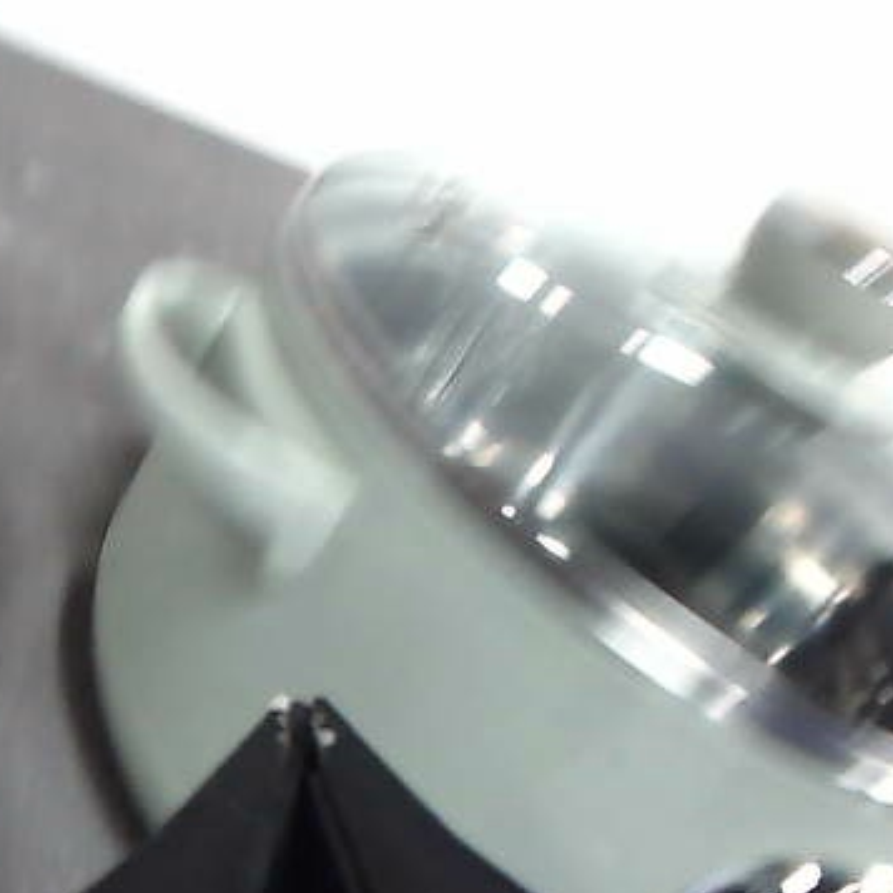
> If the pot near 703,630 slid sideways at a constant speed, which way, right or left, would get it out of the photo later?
left
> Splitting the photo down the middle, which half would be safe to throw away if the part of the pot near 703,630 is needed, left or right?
left
